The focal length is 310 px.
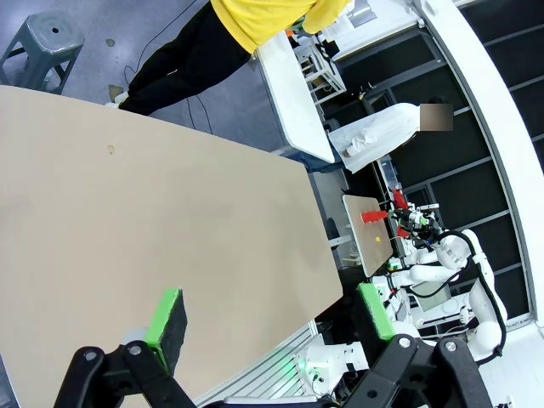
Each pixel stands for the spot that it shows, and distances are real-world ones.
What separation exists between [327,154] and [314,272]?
0.839m

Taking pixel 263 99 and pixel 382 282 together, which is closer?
pixel 382 282

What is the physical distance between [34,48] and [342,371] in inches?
67.74

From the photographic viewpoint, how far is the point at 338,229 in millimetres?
3215

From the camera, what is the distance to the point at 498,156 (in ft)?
10.859

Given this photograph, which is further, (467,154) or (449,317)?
(467,154)

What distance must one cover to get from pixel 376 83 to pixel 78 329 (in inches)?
187.51

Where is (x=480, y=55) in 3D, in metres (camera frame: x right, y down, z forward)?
(2.985, -2.186, 3.257)

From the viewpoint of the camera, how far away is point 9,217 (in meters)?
0.326

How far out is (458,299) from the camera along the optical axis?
3010 millimetres

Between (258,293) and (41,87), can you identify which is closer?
(258,293)

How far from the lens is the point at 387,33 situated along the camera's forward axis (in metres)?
3.885

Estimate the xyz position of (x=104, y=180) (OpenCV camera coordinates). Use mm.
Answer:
(-298, -51, 494)

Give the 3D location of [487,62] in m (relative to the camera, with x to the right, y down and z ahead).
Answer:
(3.065, -2.078, 3.224)

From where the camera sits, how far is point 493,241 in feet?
11.338

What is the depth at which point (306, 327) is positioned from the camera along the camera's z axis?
3.838 feet

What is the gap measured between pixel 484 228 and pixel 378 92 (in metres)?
2.516

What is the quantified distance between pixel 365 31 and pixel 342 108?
1300mm

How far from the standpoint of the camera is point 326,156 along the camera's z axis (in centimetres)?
166.5

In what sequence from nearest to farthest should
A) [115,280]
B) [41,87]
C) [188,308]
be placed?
[115,280] < [188,308] < [41,87]

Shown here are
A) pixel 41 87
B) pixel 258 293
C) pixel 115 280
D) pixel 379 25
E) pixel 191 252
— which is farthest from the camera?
pixel 379 25

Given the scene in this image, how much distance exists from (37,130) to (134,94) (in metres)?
1.103

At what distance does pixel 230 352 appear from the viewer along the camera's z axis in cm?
61.0
